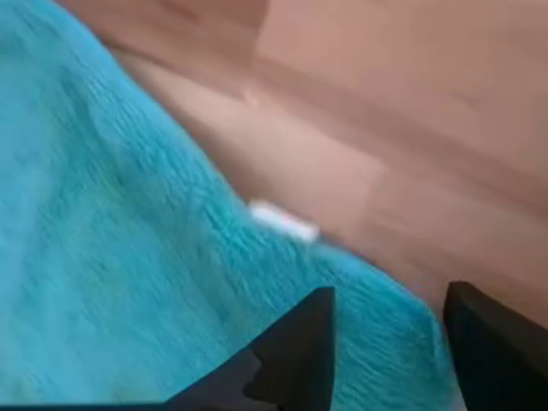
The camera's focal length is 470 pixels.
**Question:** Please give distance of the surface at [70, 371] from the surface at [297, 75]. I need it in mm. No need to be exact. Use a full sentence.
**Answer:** The distance from the surface at [70, 371] to the surface at [297, 75] is 114 mm.

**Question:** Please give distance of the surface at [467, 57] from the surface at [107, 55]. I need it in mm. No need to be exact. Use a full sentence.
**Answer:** The distance from the surface at [467, 57] to the surface at [107, 55] is 100 mm.

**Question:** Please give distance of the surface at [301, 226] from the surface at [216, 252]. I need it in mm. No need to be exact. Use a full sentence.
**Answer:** The distance from the surface at [301, 226] to the surface at [216, 252] is 25 mm.

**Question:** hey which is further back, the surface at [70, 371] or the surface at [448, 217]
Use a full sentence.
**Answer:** Between the surface at [70, 371] and the surface at [448, 217], the one lying at greater depth is the surface at [70, 371].

